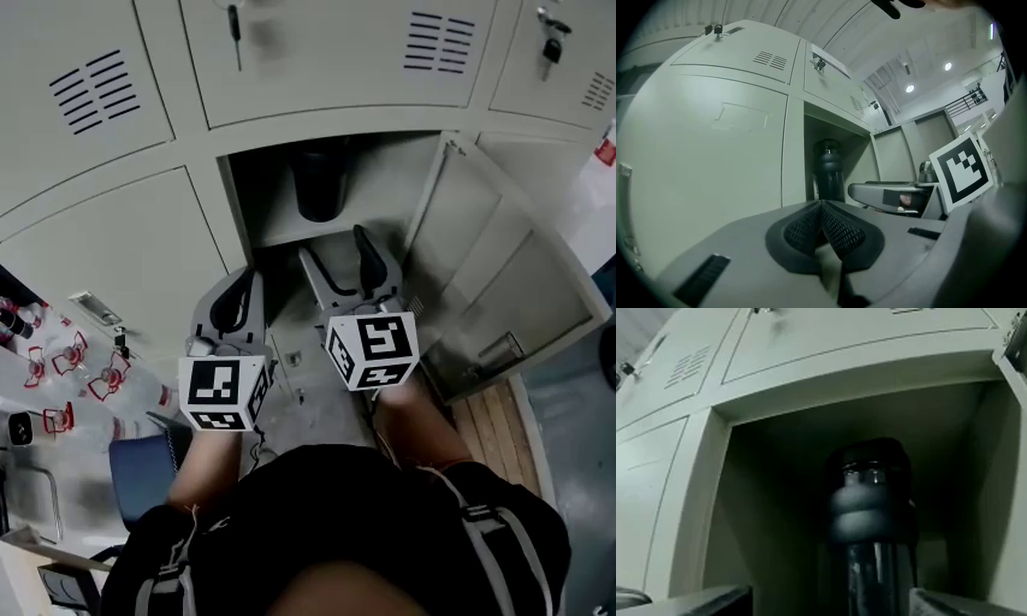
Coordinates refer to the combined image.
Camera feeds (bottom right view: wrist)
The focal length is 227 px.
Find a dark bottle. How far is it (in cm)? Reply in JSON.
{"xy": [869, 556], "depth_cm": 17.7}
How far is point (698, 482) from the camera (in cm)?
17.3
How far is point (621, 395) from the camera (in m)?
0.335
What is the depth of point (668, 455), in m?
0.192
